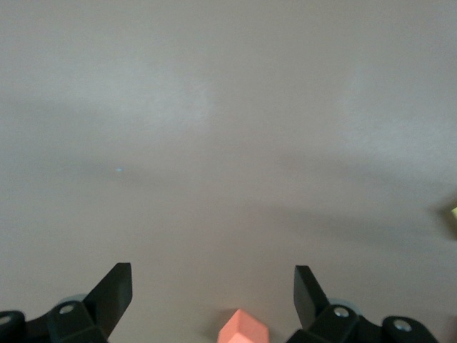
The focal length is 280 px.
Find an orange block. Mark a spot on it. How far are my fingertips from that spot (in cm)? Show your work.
Where the fingertips would meet: pixel (213, 279), depth ≈ 16.4 cm
Orange block: pixel (242, 329), depth ≈ 43.5 cm
Ahead = object depth - fingertip depth = 43.5 - 16.4 = 27.1 cm
Right of the fingertips ≈ 2.9 cm
Down from the fingertips ≈ 18.3 cm
Distance = √(ahead² + right² + down²) = √(27.1² + 2.9² + 18.3²) = 32.8 cm
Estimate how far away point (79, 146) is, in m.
0.459
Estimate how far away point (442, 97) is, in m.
0.402
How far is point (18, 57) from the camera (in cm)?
44.4
